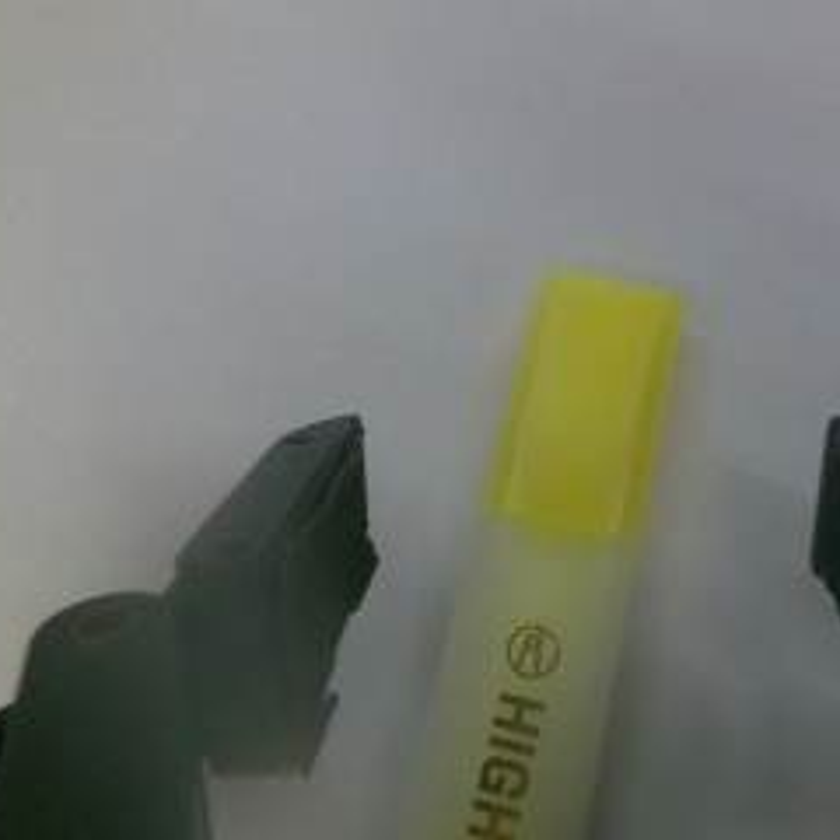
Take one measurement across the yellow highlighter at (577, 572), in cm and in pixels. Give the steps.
True span ≈ 2.2 cm
Opposite edges: (484, 554), (632, 583)
Apparent span = sqrt((632 - 484)^2 + (583 - 554)^2) = 151 px
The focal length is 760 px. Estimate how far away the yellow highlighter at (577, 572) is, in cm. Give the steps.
Distance from the camera = focal length * true span / apparent span = 760 * 2.2 / 151 = 11.1 cm
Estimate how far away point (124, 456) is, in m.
0.128
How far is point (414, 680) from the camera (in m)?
0.118
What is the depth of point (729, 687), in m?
0.117
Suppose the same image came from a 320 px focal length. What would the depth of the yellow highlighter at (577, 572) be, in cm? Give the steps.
Distance from the camera = focal length * true span / apparent span = 320 * 2.2 / 151 = 4.7 cm
